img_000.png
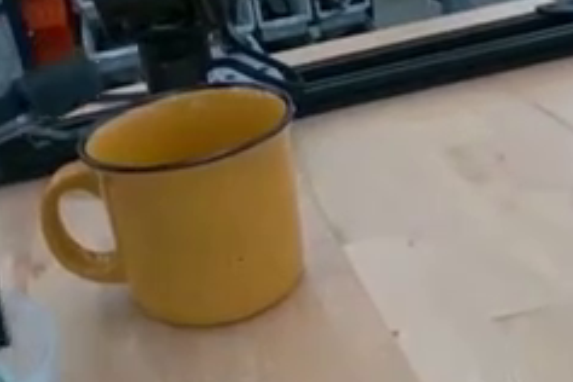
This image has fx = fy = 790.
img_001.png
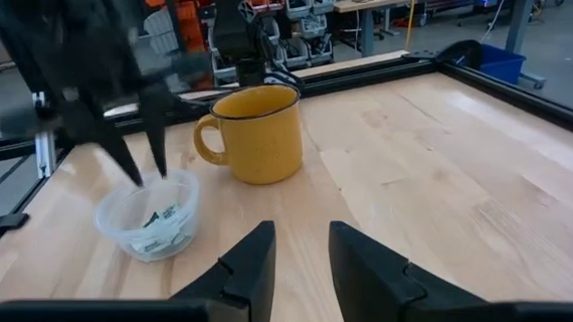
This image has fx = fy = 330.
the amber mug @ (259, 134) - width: 14 centimeters
